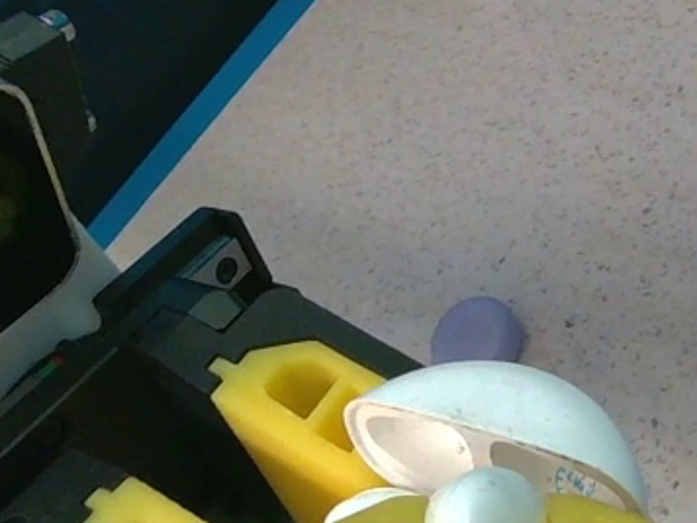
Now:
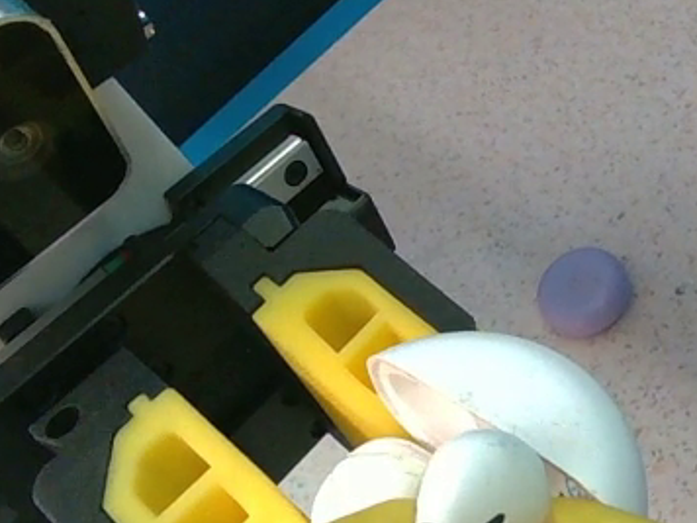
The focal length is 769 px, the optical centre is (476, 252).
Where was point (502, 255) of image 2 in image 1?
[392, 321]
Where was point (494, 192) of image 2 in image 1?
[376, 259]
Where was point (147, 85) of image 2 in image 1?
hidden
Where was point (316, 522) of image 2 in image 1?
moved
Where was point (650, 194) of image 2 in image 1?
[527, 234]
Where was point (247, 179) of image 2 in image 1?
moved
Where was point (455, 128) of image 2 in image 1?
[328, 202]
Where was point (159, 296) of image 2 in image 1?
moved
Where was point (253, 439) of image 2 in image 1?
moved
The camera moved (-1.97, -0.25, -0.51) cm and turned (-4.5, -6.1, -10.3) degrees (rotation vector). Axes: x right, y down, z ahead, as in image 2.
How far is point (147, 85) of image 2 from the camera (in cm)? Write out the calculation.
Same point in image 1: hidden, so can't triangulate
Depth ~ 72.6 cm
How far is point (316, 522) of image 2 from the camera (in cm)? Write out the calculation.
Same point in image 1: it moved, so can't triangulate
Depth ~ 10.8 cm
